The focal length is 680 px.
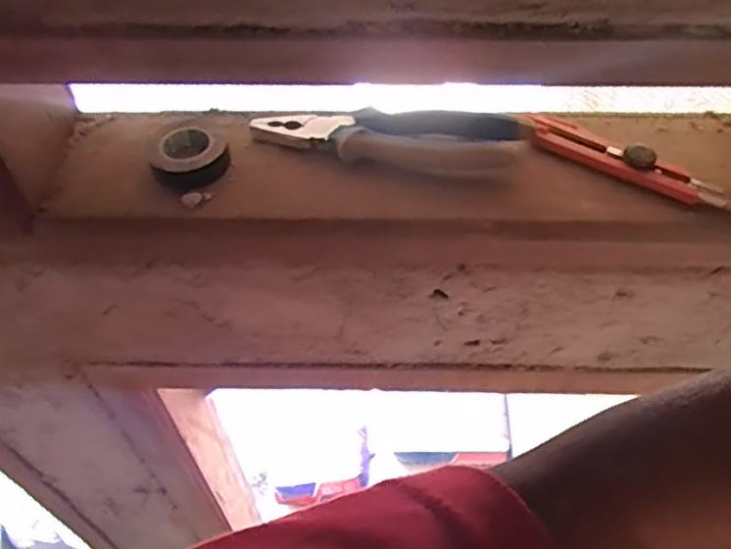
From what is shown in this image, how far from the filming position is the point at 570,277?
502mm

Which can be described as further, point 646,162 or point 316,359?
point 316,359

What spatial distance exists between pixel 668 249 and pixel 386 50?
24.9cm

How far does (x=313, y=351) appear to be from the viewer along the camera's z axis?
1.972 feet

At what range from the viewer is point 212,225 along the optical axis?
0.48 metres

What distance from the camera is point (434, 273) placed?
0.50m

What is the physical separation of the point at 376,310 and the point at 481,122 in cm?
16.5

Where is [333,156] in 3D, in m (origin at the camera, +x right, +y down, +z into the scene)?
(-0.023, -0.086, 0.495)

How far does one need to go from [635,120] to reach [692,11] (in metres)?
0.20

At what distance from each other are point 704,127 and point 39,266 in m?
0.51

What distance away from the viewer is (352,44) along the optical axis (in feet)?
1.15

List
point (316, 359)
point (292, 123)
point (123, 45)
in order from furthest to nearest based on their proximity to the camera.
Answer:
point (316, 359), point (292, 123), point (123, 45)

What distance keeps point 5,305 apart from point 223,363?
0.19 m

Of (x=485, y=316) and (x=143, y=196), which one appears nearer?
(x=143, y=196)

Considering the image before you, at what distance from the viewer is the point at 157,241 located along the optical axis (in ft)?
1.59

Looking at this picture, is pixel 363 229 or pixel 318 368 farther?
pixel 318 368

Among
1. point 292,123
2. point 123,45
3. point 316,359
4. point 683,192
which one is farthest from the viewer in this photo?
point 316,359

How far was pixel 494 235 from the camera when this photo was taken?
46.9 cm

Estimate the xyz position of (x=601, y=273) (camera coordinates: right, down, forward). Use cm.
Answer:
(17.1, -0.1, 49.6)

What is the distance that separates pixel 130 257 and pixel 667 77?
366 millimetres

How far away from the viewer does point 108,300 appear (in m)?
0.55

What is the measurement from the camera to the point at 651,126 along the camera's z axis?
0.52 metres

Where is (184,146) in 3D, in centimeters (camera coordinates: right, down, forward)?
(-13.4, -9.5, 50.7)
